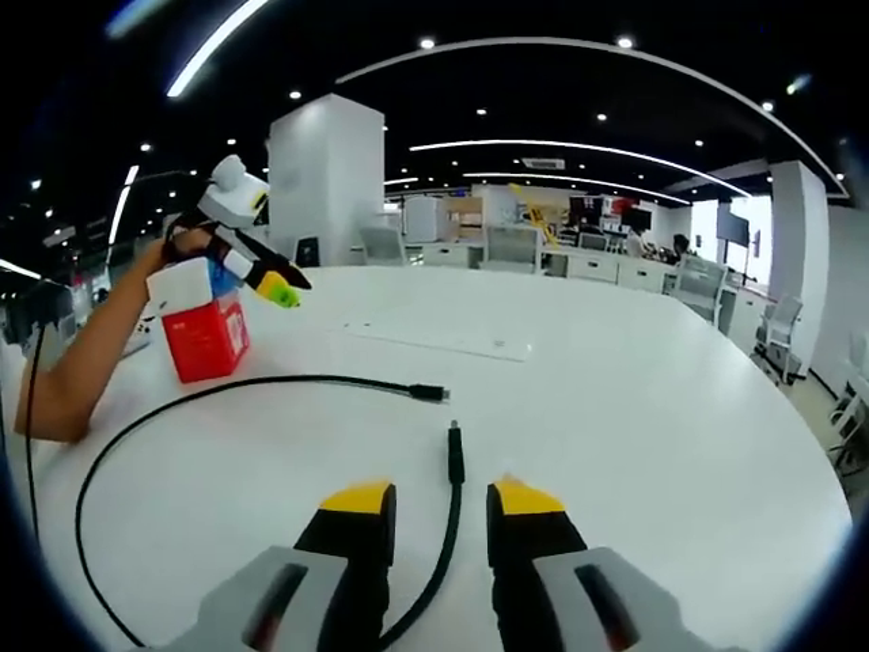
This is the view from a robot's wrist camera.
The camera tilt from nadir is 70 deg.
